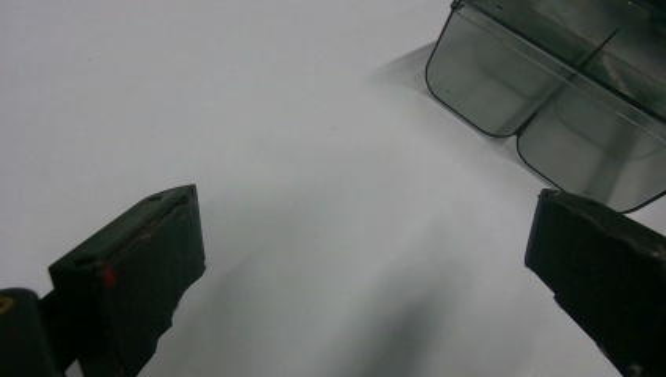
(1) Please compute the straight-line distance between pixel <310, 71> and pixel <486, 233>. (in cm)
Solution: 12.0
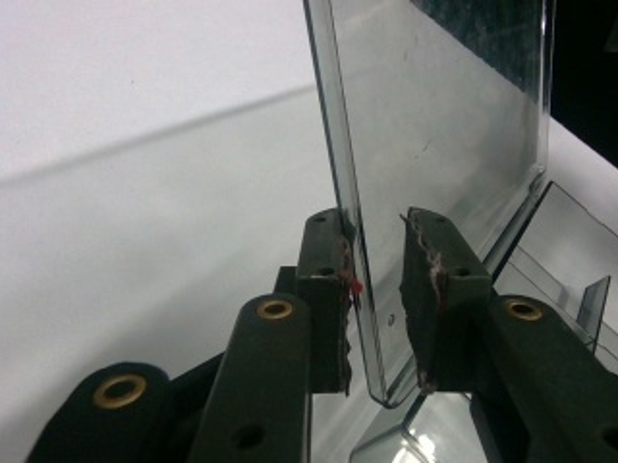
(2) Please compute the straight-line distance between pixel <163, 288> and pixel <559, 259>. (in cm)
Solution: 21.8
